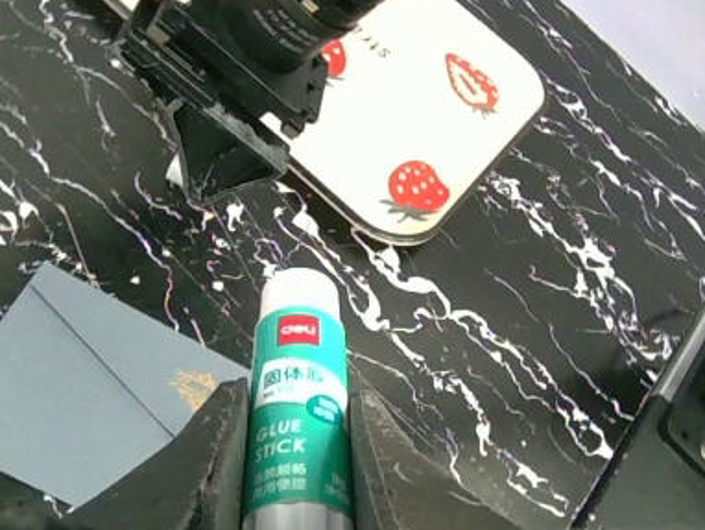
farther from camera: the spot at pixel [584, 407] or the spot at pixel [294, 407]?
Looks like the spot at pixel [584, 407].

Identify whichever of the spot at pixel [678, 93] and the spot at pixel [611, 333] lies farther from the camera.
I think the spot at pixel [678, 93].

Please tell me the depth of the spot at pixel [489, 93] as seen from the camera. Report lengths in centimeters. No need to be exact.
Close to 61 cm.

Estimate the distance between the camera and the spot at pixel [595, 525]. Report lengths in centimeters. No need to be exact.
Looks like 45 cm.

